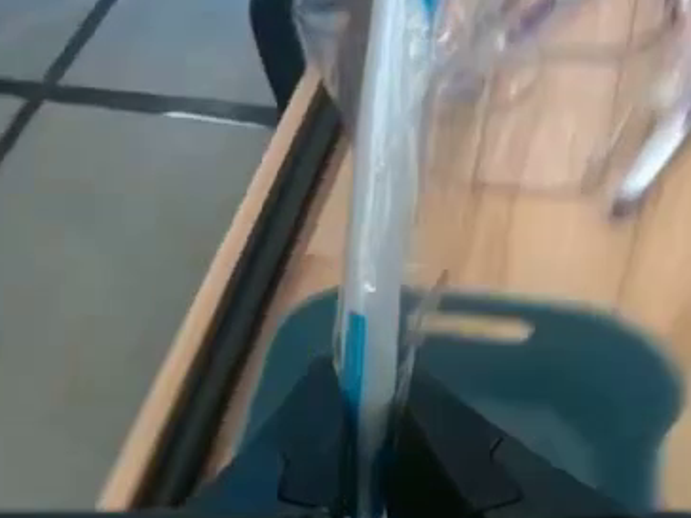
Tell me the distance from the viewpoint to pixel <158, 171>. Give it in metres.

~1.539 m

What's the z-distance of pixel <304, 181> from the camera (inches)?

~14.3 in

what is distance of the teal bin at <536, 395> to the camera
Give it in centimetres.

~25.9 cm

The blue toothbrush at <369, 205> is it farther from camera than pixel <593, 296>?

No

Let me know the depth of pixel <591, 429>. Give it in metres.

~0.251 m

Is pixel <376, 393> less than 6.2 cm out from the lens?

No

